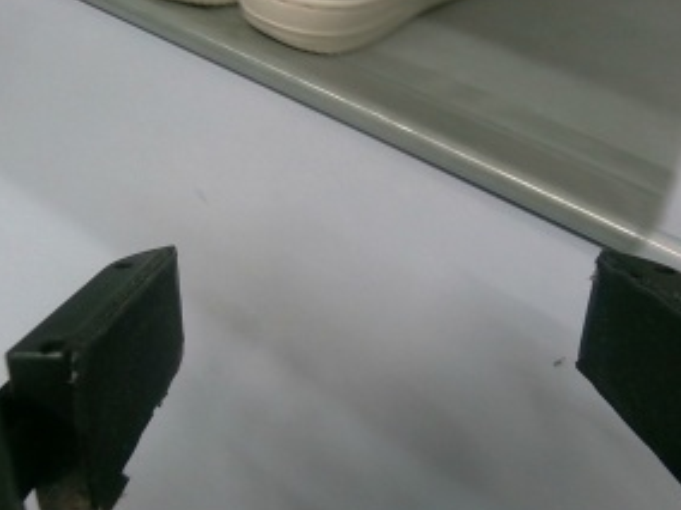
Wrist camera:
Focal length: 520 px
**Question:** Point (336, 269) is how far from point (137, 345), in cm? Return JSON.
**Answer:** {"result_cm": 7.4}

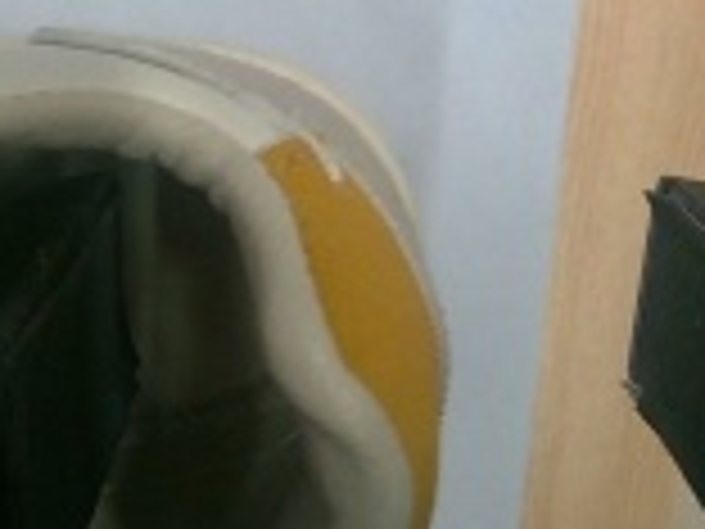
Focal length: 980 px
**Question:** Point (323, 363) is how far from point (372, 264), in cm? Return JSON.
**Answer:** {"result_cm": 1.1}

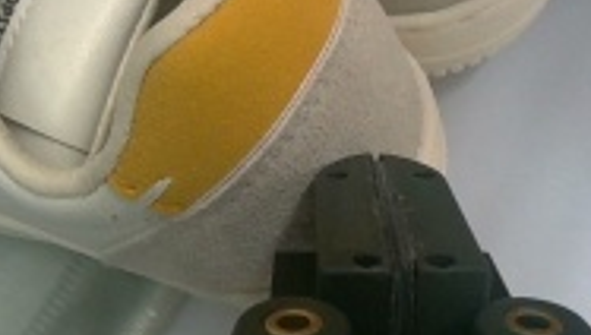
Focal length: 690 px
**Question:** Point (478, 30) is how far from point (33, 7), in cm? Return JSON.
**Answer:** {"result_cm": 8.3}

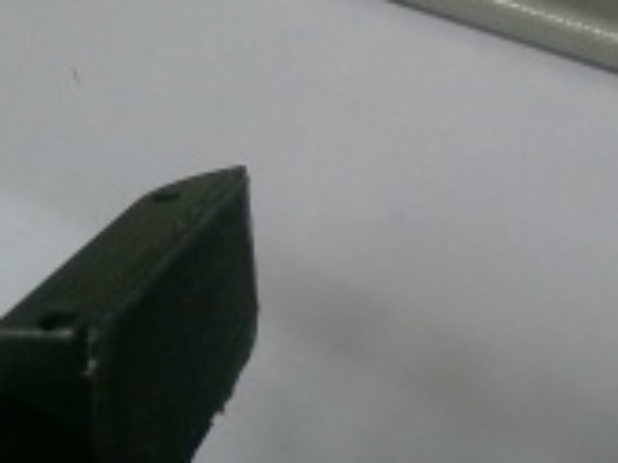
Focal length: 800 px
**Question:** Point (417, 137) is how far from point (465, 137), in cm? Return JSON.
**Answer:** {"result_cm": 1.0}

